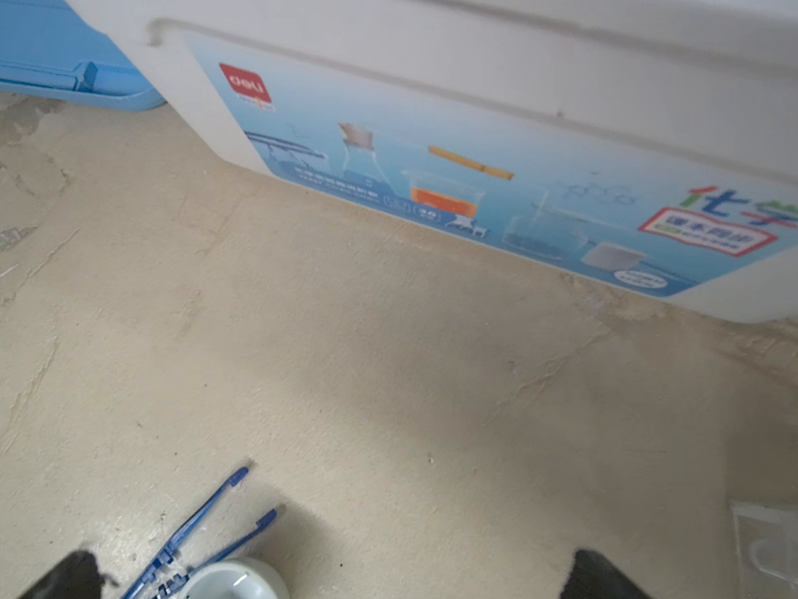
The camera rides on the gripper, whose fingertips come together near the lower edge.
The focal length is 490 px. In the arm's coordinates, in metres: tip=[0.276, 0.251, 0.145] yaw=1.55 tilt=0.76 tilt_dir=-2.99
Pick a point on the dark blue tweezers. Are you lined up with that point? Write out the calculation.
Dark blue tweezers: at (167, 555)
Spot straight below the gripper: (374, 512)
Gap right in the image ≈ -0.095 m
Gap up in the image ≈ -0.018 m
Image right, in the arm's axes = (cos(yaw), sin(yaw)) = (cos(1.55), sin(1.55)) = (0.021, 1.000)
Image up, in the arm's axes = (-sin(yaw), cos(yaw)) = (-1.000, 0.021)
Move = gap right * image right + gap up * image up = -0.095 * (0.021, 1.000) + (-0.018) * (-1.000, 0.021) = (0.016, -0.095) m
Target = tip + move = (0.276, 0.251) + (0.016, -0.095) = (0.292, 0.156) m
Distance to move = sqrt(0.016^2 + (-0.095)^2) = 0.096 m
Lined up (within 0.02 m)? 0.096 >= 0.02, so no
